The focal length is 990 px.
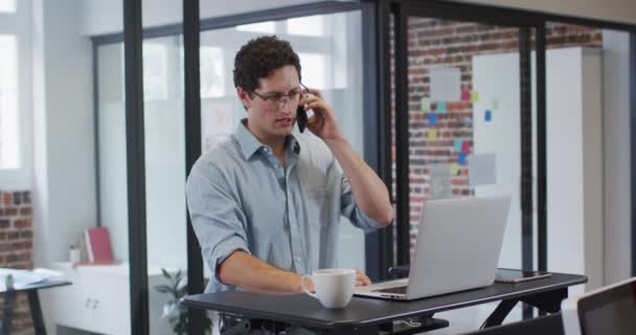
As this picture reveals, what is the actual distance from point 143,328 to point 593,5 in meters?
3.51

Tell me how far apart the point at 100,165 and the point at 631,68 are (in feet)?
13.3

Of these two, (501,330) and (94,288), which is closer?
(501,330)

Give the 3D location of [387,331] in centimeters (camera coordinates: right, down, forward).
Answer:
(17, 40, 242)

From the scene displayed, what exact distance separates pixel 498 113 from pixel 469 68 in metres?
0.37

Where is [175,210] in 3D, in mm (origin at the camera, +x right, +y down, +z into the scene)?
(-554, 168, 3838)

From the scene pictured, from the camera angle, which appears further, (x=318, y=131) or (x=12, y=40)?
(x=12, y=40)

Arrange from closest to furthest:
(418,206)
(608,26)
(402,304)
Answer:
1. (402,304)
2. (418,206)
3. (608,26)

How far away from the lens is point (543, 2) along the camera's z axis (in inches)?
214

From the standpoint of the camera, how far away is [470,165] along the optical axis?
513 centimetres

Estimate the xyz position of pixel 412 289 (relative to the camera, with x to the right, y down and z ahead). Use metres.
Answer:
(0.21, 0.27, 2.21)

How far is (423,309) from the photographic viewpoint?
6.99ft

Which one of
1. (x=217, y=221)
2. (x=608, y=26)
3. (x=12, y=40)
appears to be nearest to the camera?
(x=217, y=221)

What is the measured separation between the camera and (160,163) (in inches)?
149

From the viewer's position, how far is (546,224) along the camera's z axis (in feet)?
18.5

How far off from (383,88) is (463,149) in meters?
0.72

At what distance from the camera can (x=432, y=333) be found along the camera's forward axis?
252cm

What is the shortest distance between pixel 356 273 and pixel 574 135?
426 centimetres

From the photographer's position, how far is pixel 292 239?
276cm

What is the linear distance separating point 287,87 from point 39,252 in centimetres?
128

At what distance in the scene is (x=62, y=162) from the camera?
3.52 meters

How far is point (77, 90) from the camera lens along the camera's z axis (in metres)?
3.54
